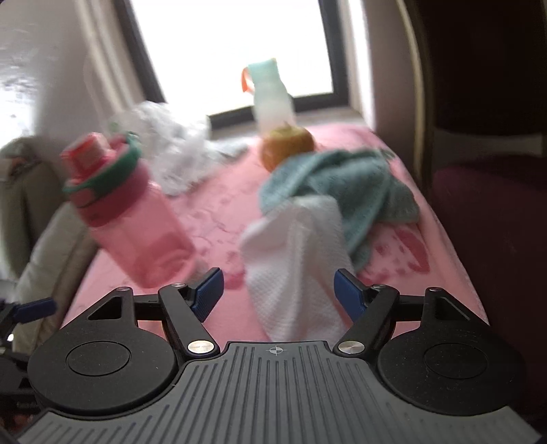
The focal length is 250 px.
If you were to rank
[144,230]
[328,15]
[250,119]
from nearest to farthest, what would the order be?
[144,230] → [328,15] → [250,119]

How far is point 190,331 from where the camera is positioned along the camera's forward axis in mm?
65

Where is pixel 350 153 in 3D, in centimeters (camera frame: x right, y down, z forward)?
(9.2, -8.8, 31.7)

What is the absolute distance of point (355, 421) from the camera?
0.111ft

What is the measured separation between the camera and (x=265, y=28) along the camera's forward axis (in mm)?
433

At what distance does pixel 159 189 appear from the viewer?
0.622 ft

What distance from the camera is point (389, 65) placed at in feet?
1.03

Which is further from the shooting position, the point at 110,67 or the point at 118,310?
the point at 110,67

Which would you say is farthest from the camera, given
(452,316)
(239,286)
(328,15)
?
(328,15)

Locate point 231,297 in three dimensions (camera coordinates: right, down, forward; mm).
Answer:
(-45, 73, 232)

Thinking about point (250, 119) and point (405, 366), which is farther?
point (250, 119)

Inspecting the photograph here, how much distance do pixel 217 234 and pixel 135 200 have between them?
0.15 m

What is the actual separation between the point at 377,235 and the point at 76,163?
0.28 meters

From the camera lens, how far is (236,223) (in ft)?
1.04

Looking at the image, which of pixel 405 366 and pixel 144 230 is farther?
pixel 144 230

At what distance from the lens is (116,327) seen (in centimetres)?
5.9

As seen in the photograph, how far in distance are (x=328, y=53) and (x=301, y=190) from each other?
0.35 meters

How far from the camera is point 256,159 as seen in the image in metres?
0.44

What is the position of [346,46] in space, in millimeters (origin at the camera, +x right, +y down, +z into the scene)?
(127, -332, 393)

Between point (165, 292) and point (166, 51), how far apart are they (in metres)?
0.64

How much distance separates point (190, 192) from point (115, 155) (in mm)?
245

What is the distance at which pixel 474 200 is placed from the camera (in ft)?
0.87

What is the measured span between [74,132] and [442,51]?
69.7 centimetres
